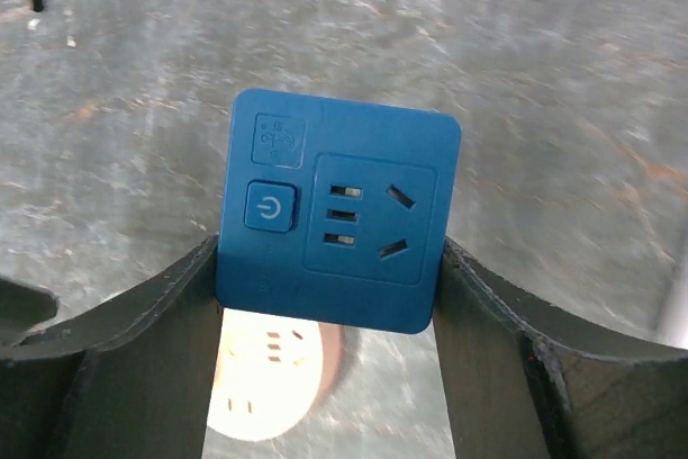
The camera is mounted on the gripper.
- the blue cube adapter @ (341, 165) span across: 6 cm
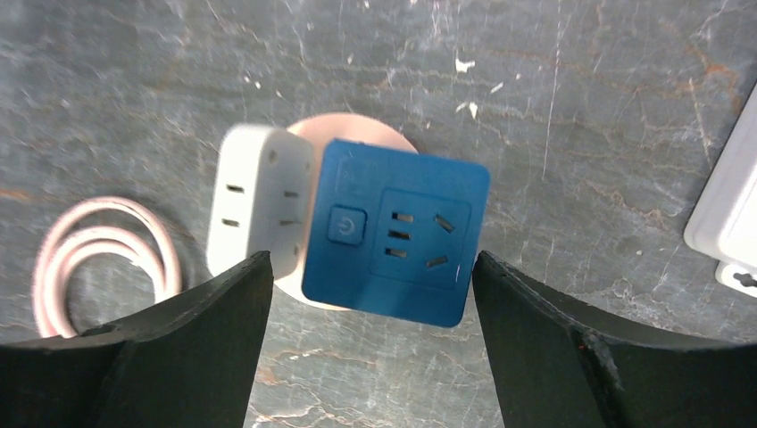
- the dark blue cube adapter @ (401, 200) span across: 6 cm
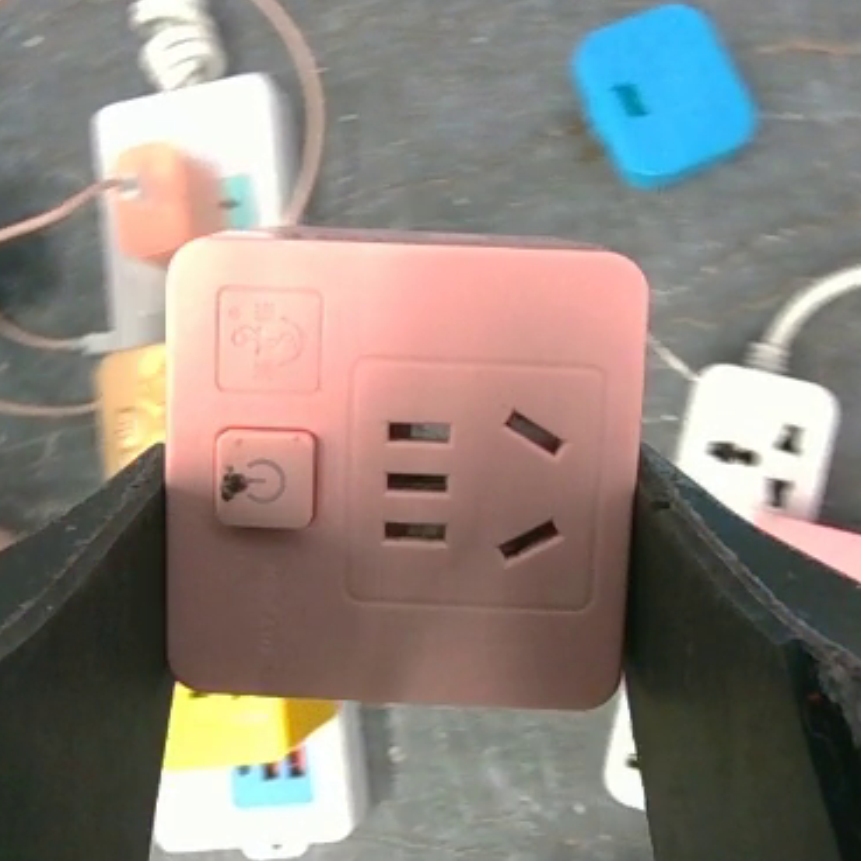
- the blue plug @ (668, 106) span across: 6 cm
